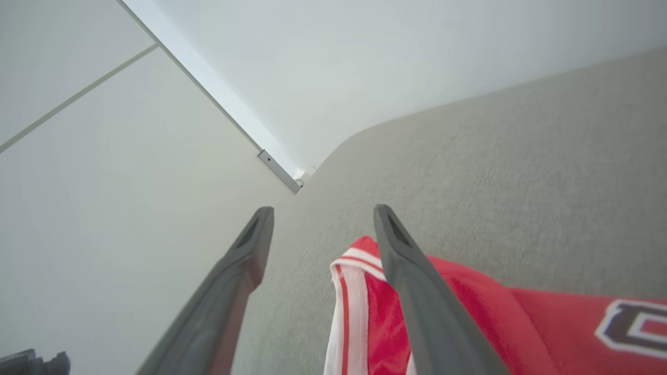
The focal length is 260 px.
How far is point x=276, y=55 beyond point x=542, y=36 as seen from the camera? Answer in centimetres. About 33.8 cm
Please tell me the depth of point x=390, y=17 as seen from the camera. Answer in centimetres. About 48.4 cm
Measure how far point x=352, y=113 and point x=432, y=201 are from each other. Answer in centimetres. About 54.3 cm
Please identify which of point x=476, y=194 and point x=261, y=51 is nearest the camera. Point x=476, y=194
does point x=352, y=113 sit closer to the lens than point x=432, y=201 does No
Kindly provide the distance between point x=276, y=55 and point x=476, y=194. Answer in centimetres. About 70.8 cm
